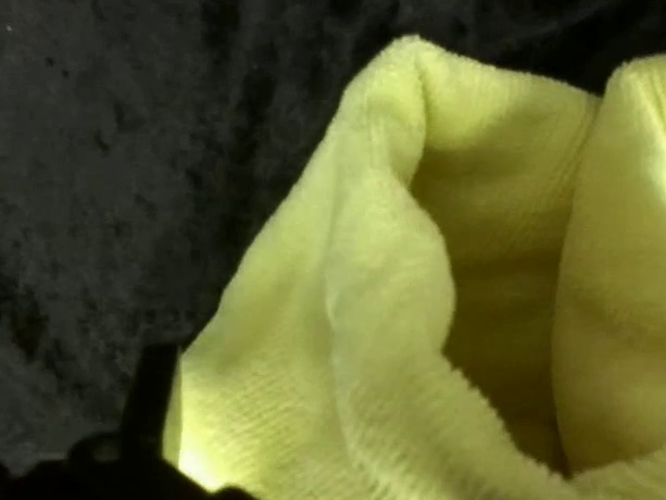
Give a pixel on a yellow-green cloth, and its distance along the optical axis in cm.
<624, 324>, 14.7 cm

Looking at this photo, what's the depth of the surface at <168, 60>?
About 17.6 cm.

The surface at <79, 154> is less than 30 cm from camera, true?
Yes.

